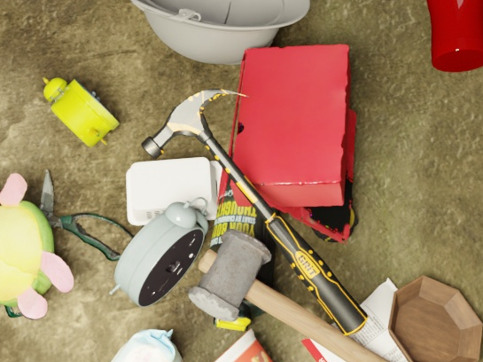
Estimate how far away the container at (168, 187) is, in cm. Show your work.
Edges: (126, 194), (218, 188)
True size across the view ≈ 12.1 cm
Size in pixels = √((218 - 126)² + (194 - 188)²) = 92 px
Focal length ≈ 810 px
Depth = focal length × true size / size in pixels = 810 × 12.1 / 92 = 106.5 cm
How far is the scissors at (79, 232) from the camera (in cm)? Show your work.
Edges: (50, 172), (8, 315)
True size across the view ≈ 19.7 cm
Size in pixels = √((50 - 8)² + (315 - 172)²) = 149 px
Depth = focal length × true size / size in pixels = 810 × 19.7 / 149 = 107.1 cm
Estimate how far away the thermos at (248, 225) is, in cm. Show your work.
Edges: (228, 176), (240, 331)
True size across the view ≈ 19.6 cm
Size in pixels = √((240 - 228)² + (331 - 176)²) = 155 px
Depth = focal length × true size / size in pixels = 810 × 19.6 / 155 = 102.4 cm
